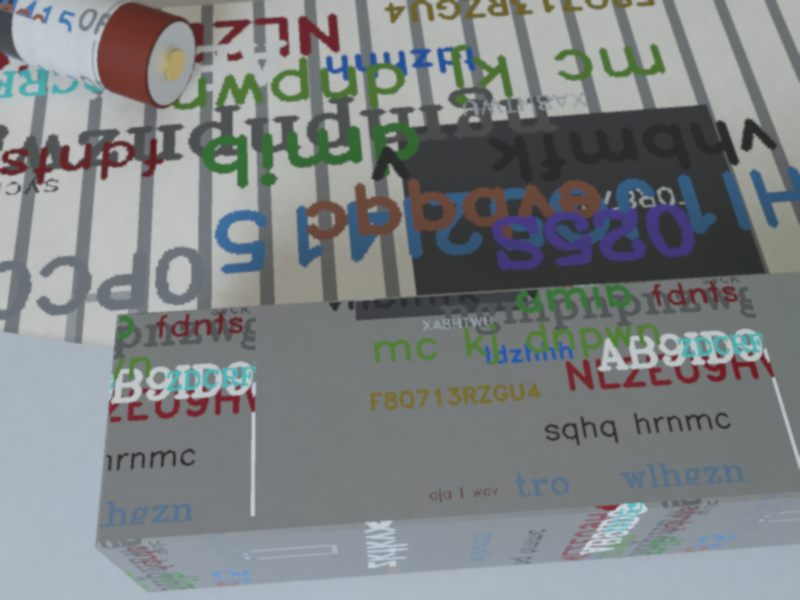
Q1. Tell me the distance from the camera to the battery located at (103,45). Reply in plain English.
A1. The camera is separated from the battery located at (103,45) by 24.0 cm.

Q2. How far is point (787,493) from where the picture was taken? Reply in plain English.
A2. Seen from the camera, point (787,493) lies at a depth of 16.2 cm.

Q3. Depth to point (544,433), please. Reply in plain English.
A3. Seen from the camera, point (544,433) lies at a depth of 16.8 cm.

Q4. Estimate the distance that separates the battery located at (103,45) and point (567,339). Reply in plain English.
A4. The segment joining the battery located at (103,45) and point (567,339) has a length of 15.0 cm.

